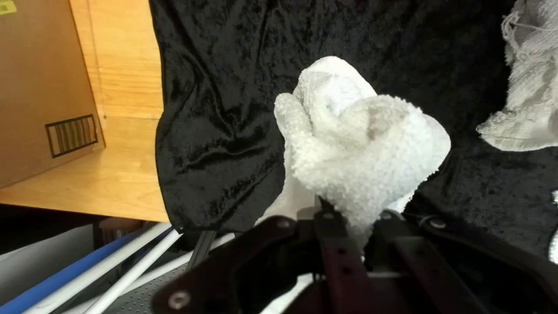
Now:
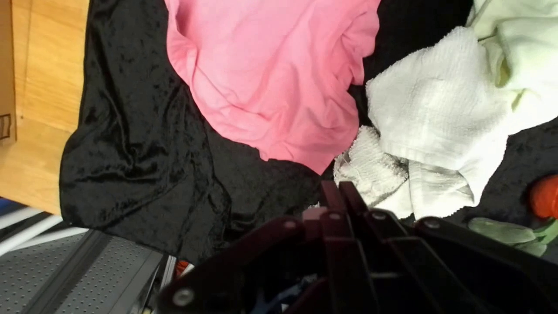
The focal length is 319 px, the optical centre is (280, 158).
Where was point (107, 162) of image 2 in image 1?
[205, 142]
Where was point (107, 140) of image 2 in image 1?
[198, 115]
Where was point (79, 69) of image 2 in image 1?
[151, 36]
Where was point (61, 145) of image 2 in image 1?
[151, 137]
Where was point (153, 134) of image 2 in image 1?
[250, 89]
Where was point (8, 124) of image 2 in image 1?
[93, 127]
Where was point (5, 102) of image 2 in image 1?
[83, 101]
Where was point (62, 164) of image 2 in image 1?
[158, 159]
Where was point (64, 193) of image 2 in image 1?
[167, 193]
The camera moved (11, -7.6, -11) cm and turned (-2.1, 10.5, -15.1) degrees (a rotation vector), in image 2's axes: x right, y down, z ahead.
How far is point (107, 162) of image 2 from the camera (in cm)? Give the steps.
Match in image 1: (205, 142)
Lens distortion: small
With the camera's turn undone = (205, 142) rotated by (2.1, -10.5, 15.1) degrees = (149, 101)
Parallax in y = 101 − 162 = -61 px
Pixels from centre = 101 − 158 = -57 px
Depth = (focal length × move down − pixels from centre × move ahead) ÷ parallax = (319 × (-7.6) − (-57) × (-11)) ÷ (-61) = (-2424.4 − 627) ÷ (-61) = -3051.4 ÷ (-61) = 50.0 cm
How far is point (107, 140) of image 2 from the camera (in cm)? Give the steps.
Match in image 1: (198, 115)
Lens distortion: small
With the camera's turn undone = (198, 115) rotated by (2.1, -10.5, 15.1) degrees = (149, 71)
Parallax in y = 71 − 140 = -69 px
Pixels from centre = 71 − 158 = -87 px
Depth = (focal length × move down − pixels from centre × move ahead) ÷ parallax = (319 × (-7.6) − (-87) × (-11)) ÷ (-69) = (-2424.4 − 957) ÷ (-69) = -3381.4 ÷ (-69) = 49.0 cm
